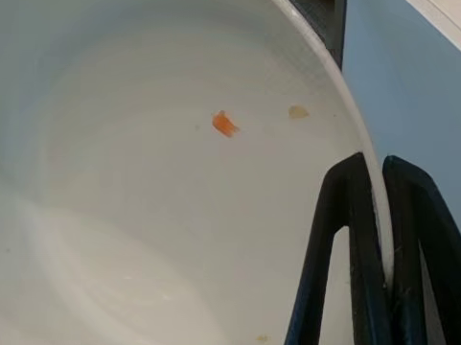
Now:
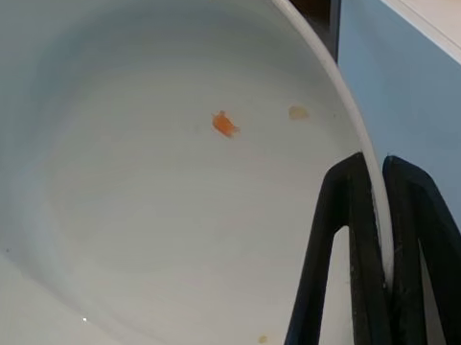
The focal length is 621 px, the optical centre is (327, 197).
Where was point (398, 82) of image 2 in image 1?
[413, 85]
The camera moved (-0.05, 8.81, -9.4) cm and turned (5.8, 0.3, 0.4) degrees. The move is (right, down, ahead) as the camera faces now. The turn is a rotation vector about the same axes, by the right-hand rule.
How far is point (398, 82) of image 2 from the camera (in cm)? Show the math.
In image 1: (413, 85)
Lens distortion: small
Without the rotation = (413, 85) rotated by (-5.8, -0.3, -0.4) degrees = (408, 148)
Parallax in y = 148 − 82 = 66 px
Pixels from centre = 148 − 197 = -49 px
Depth = (focal length × move down − pixels from centre × move ahead) ÷ parallax = (621 × 8.81 − (-49) × (-9.4)) ÷ 66 = (5471.01 − 460.6) ÷ 66 = 5010.41 ÷ 66 = 75.9 cm
